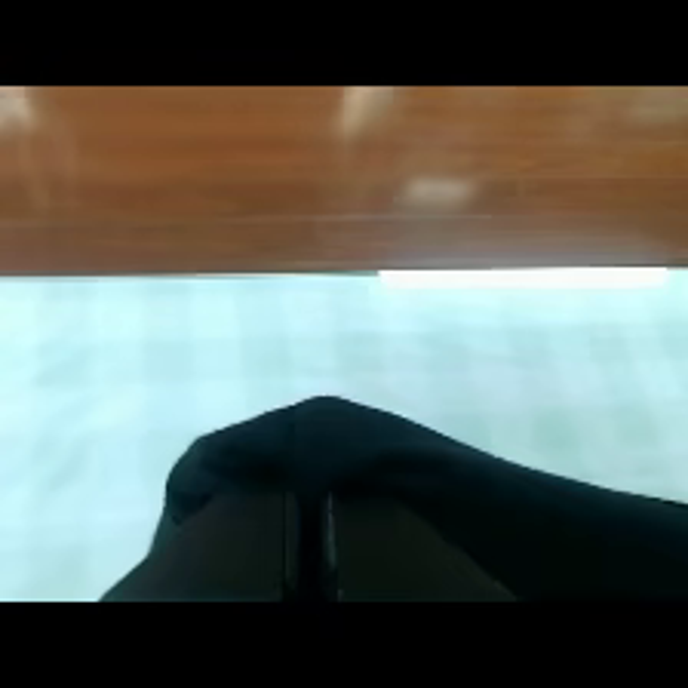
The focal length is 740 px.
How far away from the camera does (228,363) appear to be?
1.883 feet

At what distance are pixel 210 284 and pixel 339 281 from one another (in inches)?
4.31

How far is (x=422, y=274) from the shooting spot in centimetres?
65.0

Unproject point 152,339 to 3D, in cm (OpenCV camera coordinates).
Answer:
(-13.0, -1.3, 57.1)

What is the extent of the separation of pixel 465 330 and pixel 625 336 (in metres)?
0.15

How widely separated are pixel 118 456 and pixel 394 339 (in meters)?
0.24

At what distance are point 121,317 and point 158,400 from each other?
0.08 m

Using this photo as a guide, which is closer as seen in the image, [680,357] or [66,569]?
[66,569]

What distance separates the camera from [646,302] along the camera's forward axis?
0.69 m

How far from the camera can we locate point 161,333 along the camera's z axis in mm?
575

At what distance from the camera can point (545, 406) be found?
0.61 metres

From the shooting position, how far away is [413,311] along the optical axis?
2.072 ft

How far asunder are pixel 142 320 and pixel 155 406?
74mm

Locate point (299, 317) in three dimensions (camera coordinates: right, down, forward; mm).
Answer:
(-17, -31, 606)

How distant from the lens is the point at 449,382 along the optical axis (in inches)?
23.92

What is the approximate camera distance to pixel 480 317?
0.64 meters

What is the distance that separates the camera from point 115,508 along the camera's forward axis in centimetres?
50.5

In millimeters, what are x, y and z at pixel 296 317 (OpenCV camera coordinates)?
(-20, -31, 605)

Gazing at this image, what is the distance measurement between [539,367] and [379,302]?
148 millimetres
